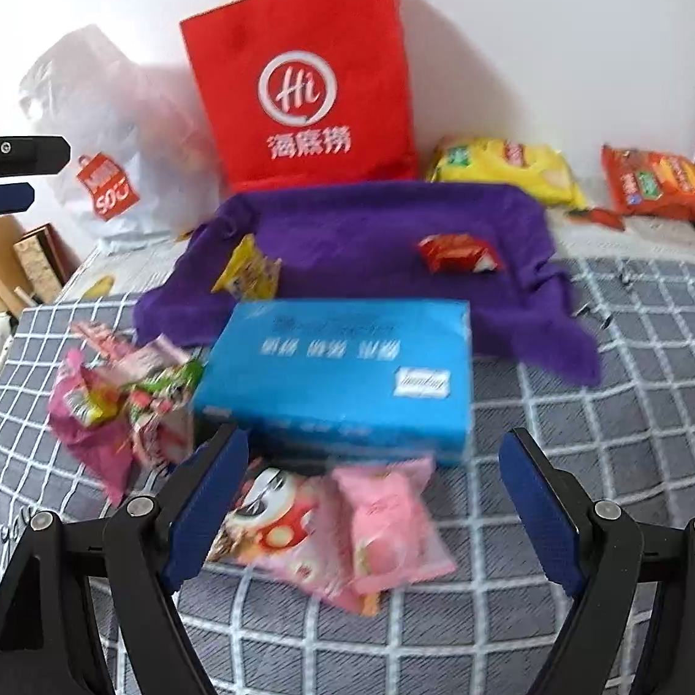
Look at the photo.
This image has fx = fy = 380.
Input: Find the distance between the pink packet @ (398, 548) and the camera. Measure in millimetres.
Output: 161mm, roughly.
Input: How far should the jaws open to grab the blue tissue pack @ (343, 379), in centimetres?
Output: It measures about 9.3cm.
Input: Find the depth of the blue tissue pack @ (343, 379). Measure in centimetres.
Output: Roughly 19.3cm.
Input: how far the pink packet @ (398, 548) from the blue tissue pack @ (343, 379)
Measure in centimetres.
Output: They're about 9.0cm apart.
